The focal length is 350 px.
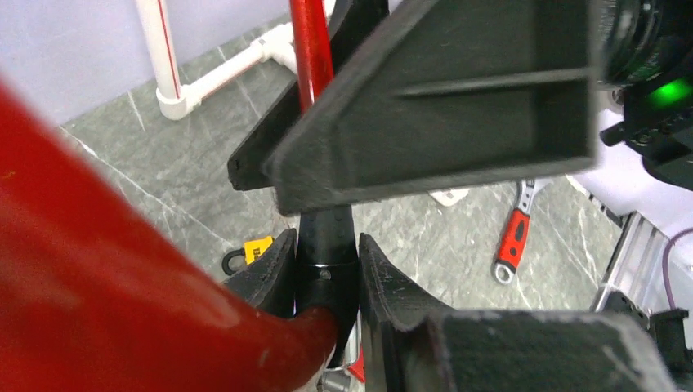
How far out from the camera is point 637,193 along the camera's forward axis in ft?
2.125

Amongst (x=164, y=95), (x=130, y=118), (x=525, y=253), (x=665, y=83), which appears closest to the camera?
(x=665, y=83)

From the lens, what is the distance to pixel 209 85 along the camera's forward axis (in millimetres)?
489

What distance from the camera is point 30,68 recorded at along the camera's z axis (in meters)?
0.366

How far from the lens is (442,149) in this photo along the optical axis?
0.086 metres

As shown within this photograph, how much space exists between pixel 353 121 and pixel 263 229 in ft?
1.309

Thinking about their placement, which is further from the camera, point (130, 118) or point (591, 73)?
point (130, 118)

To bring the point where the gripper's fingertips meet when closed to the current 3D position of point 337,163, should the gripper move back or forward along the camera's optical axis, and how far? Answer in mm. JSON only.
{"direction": "back", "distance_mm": 74}

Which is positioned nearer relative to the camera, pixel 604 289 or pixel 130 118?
pixel 130 118

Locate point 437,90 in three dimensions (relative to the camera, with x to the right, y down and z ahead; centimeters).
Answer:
(2.2, -2.6, 8.4)

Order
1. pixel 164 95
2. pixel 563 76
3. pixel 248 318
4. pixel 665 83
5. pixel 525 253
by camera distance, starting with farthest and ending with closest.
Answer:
pixel 525 253
pixel 164 95
pixel 665 83
pixel 563 76
pixel 248 318

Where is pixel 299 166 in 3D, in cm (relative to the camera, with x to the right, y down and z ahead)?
(-1.0, -0.7, 7.3)

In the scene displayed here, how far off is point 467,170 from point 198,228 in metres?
0.408

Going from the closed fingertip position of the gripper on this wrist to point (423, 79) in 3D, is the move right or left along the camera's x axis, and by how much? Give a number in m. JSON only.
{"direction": "right", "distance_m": 0.024}

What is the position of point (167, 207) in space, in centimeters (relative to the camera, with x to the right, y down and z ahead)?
(-21.9, 1.2, 43.3)

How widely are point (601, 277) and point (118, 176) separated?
744 millimetres

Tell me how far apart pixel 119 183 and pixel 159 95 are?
0.118 metres

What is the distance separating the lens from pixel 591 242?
0.609 metres

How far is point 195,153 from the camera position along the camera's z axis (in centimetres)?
47.1

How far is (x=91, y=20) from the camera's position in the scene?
0.376 metres

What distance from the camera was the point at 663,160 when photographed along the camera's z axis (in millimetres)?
174

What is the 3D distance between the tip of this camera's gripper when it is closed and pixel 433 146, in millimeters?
76

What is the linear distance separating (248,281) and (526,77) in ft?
0.288

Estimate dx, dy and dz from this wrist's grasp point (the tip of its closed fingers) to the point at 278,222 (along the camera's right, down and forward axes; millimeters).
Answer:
(-83, 15, 316)

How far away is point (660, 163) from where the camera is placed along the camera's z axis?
17.4 centimetres

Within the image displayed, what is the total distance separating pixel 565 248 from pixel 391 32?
63.6cm

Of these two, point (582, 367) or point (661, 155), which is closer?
point (582, 367)
